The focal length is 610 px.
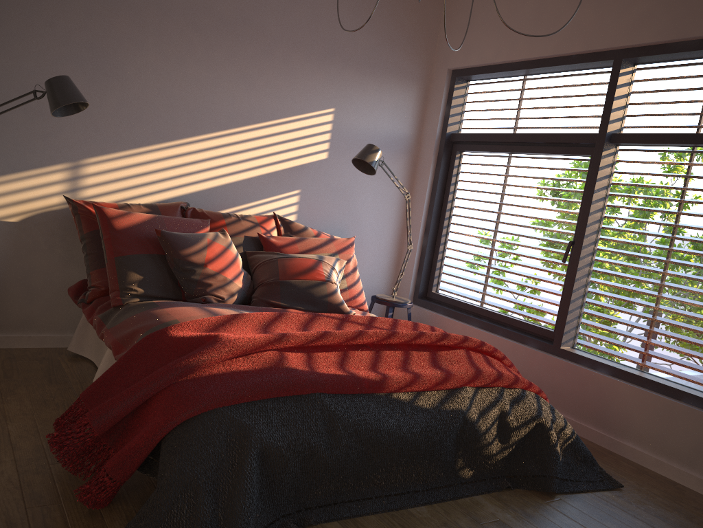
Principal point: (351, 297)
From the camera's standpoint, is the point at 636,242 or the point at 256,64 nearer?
the point at 636,242

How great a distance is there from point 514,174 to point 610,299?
4.01ft

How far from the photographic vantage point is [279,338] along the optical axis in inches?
97.0

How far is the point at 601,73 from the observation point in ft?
12.9

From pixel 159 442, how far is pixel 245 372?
0.41 m

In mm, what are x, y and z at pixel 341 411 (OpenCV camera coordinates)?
(-39, 441, 2357)

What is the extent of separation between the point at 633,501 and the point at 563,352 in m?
1.20

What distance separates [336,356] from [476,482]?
0.89 metres

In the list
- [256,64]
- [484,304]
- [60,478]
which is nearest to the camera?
[60,478]

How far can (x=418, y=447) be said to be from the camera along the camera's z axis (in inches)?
99.6

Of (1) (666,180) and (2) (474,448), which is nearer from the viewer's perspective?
(2) (474,448)

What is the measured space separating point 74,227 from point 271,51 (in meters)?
1.80

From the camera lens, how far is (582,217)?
3.87 metres

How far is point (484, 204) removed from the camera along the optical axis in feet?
15.6

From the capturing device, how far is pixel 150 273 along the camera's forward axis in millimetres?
3375

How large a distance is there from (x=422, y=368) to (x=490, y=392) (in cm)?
37

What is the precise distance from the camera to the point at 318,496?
2351mm

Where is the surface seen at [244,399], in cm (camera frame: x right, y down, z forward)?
(-39, 37, 220)

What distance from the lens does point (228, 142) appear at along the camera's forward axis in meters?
4.23

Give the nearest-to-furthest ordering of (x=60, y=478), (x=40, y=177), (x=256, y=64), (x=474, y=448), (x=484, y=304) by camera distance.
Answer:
(x=60, y=478)
(x=474, y=448)
(x=40, y=177)
(x=256, y=64)
(x=484, y=304)

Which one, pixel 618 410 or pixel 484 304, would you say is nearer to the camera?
pixel 618 410

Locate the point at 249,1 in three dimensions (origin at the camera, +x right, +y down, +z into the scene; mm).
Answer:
(-687, -1992, 4099)

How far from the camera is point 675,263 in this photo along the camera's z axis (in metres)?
3.50
